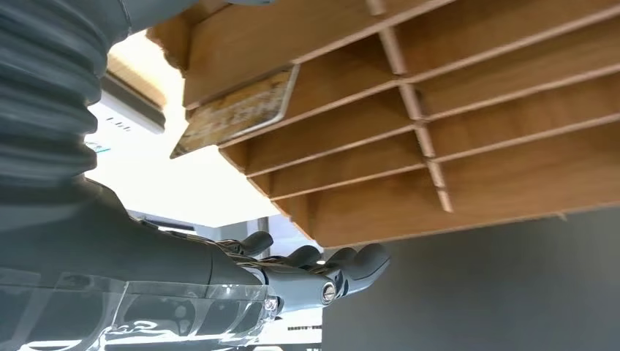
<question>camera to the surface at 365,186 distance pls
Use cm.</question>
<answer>Around 22.3 centimeters.</answer>
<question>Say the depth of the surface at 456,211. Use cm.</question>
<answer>Around 18.8 centimeters.</answer>
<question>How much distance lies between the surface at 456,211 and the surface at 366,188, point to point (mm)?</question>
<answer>Around 60 millimeters.</answer>
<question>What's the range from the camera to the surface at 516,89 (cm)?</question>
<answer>Around 11.9 centimeters.</answer>
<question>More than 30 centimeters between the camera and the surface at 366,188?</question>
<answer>No.</answer>
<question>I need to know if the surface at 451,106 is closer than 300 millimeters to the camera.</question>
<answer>Yes.</answer>
